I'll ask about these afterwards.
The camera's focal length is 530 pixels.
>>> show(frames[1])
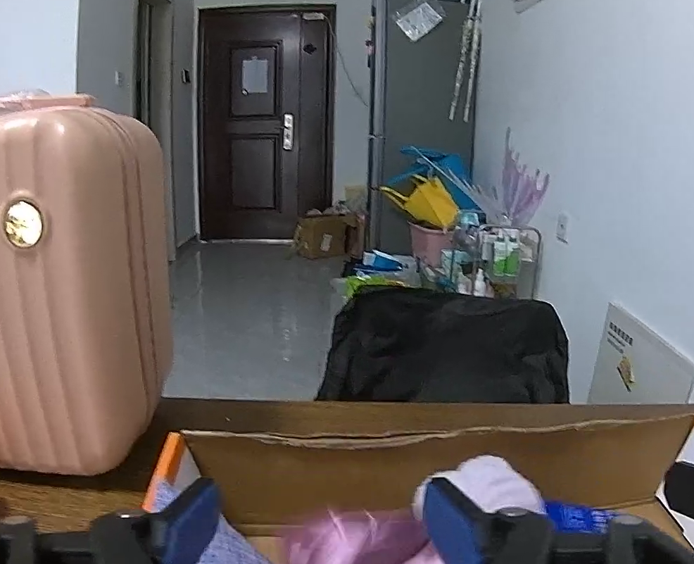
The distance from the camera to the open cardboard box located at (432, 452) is 26.6 cm.
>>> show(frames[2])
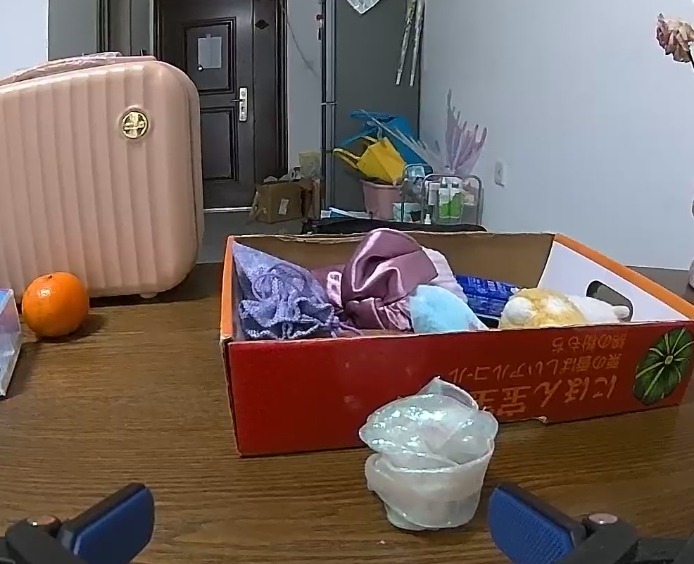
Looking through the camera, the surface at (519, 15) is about 162.6 cm away.
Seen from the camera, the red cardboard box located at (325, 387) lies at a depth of 26.6 cm.
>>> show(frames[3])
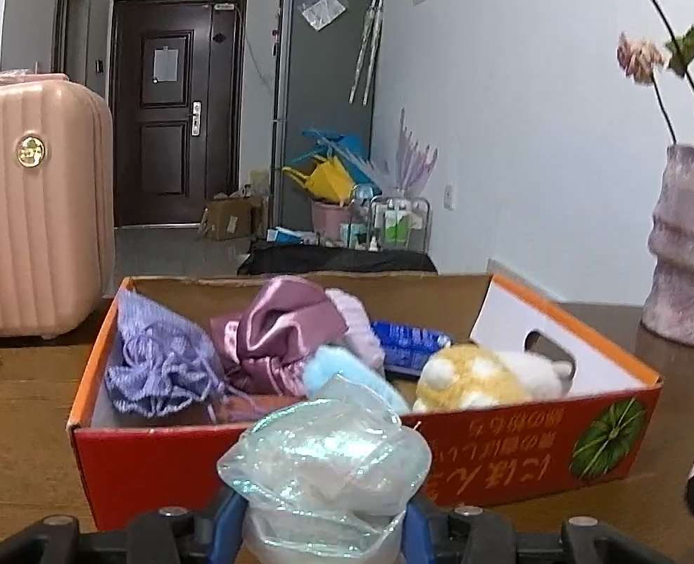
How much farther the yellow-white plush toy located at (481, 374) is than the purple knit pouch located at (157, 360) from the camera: 4.6 cm.
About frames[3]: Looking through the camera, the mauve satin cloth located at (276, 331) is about 32.2 cm away.
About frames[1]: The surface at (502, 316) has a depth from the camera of 105.1 cm.
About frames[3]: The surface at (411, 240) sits 210.8 cm from the camera.
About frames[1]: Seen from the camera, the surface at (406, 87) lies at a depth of 267.1 cm.
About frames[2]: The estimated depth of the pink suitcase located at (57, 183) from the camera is 43.8 cm.
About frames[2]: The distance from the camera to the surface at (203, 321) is 45.8 cm.
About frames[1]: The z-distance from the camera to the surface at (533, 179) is 192.6 cm.
